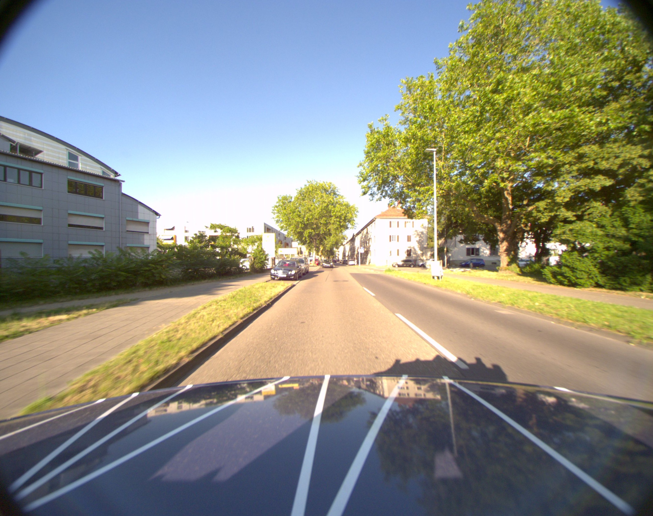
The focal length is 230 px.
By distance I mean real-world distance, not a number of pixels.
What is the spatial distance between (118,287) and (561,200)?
20.8m

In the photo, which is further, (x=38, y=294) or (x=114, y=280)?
(x=114, y=280)

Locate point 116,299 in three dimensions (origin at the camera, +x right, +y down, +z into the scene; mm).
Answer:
(-8170, 1496, 8842)

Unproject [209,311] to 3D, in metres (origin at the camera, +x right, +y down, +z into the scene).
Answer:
(-3.49, 1.51, 6.76)

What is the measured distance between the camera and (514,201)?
19.7 meters

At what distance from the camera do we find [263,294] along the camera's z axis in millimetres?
9769

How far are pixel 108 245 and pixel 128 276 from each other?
21817 millimetres

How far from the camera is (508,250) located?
18.4 meters

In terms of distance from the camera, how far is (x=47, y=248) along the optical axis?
2156cm

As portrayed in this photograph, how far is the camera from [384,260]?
1822 inches

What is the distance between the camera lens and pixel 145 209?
93.8ft

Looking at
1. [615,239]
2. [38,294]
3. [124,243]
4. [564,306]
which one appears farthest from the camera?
[124,243]

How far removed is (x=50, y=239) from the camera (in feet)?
71.2

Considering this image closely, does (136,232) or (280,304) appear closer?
(280,304)

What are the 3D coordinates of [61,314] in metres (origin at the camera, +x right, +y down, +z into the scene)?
(-6.95, 1.41, 5.98)

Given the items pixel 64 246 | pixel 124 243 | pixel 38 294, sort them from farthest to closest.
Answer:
pixel 124 243, pixel 64 246, pixel 38 294

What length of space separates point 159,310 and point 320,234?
148 ft

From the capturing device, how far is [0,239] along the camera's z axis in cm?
1922

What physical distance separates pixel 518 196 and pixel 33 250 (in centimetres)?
4505

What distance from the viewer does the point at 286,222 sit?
1616 inches

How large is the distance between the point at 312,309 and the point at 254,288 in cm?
499

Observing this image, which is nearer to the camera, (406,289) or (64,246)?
(406,289)

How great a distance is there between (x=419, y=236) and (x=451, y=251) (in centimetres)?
653
